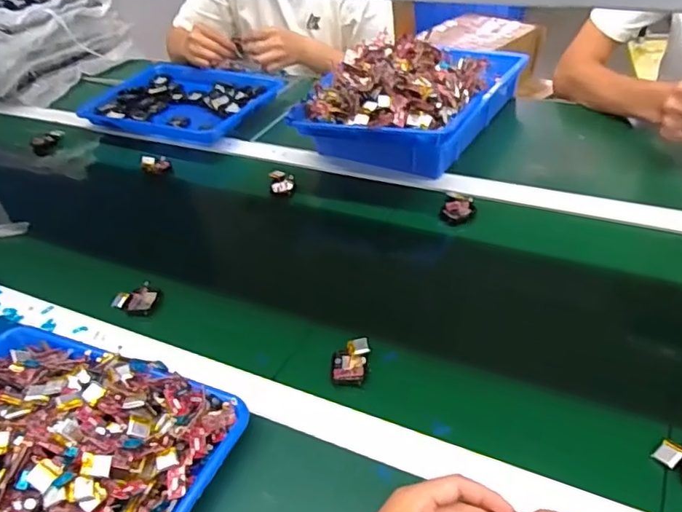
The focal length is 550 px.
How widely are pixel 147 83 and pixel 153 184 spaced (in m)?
0.308

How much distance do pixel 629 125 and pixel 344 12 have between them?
564mm

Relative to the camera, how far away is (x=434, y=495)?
1.242ft

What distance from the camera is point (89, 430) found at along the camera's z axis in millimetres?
452

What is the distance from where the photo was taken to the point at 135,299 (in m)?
0.662

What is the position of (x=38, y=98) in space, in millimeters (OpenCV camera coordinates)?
(-624, -316, 1191)

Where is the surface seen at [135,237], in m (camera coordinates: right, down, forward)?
(-0.518, -0.041, 1.406)

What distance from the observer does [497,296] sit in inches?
33.49

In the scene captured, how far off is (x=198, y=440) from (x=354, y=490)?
148 millimetres

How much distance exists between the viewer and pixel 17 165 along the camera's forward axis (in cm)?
138.3

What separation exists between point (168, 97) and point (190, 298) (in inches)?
20.75

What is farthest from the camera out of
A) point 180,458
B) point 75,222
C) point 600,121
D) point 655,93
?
point 75,222

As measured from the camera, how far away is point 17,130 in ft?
4.174

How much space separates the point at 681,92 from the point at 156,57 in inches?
43.74

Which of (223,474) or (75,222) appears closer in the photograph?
(223,474)

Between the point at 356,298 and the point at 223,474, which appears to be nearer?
the point at 223,474

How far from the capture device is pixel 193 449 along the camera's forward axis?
474mm

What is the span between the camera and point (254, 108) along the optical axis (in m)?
1.000

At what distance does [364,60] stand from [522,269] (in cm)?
39.8

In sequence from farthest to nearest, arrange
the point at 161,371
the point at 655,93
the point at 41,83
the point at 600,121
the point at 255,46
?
1. the point at 41,83
2. the point at 255,46
3. the point at 600,121
4. the point at 655,93
5. the point at 161,371

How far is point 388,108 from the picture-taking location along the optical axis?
2.496ft

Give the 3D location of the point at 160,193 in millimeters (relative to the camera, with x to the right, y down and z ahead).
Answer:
(-448, -148, 1401)
